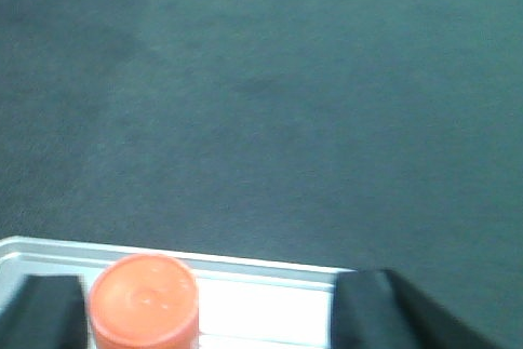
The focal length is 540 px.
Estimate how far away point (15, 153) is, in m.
0.406
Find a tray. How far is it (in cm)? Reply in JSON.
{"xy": [289, 320], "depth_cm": 29.6}
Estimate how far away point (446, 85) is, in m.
0.480
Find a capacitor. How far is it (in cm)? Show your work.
Location: (146, 347)
Endpoints: (96, 345), (198, 345)
Size in pixels = 198 − 96 = 102 px
Real size ≈ 4.0 cm
Distance = focal length × real size ÷ size in pixels = 540 × 4.0 ÷ 102 = 21.2 cm
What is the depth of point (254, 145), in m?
0.416
